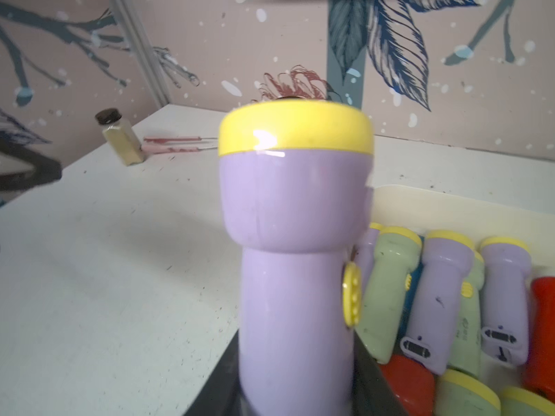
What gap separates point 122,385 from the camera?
26.2 centimetres

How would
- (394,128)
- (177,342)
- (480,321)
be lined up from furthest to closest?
(394,128), (177,342), (480,321)

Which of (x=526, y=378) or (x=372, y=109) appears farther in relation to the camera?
(x=372, y=109)

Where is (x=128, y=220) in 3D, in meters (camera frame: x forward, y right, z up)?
(0.433, -0.260, -0.020)

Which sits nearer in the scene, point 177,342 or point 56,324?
point 177,342

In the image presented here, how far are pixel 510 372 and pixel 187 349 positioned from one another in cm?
33.3

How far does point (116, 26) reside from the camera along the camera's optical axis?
65.0cm

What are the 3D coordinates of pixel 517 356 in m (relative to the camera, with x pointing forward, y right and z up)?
(0.194, 0.216, -0.125)

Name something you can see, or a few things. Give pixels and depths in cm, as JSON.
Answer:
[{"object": "blue torch", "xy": [418, 274], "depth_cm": 23.2}]

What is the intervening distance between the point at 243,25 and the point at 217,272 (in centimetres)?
52.0

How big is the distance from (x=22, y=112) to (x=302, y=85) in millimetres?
621

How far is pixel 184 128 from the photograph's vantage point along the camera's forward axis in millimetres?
641

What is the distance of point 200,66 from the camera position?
26.28 inches

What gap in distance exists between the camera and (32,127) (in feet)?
1.874

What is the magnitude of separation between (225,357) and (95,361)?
0.302 m

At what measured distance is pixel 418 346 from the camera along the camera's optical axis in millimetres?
190

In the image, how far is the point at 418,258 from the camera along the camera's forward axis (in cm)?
22.9

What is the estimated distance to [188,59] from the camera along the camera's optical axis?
671mm
